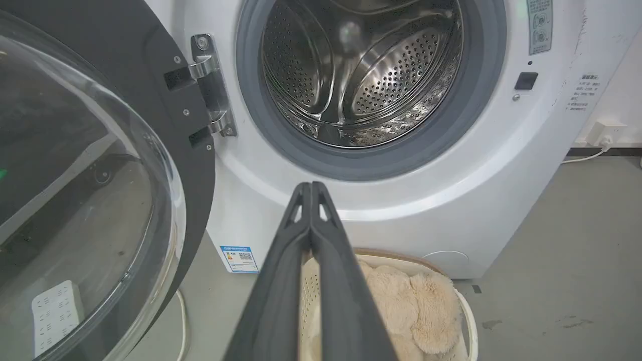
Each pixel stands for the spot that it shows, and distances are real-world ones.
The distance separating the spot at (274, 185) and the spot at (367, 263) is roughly 257 mm.
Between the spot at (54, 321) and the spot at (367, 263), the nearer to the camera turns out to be the spot at (54, 321).
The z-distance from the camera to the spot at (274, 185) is 445 mm.
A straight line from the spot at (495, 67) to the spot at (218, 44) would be 348 mm long.
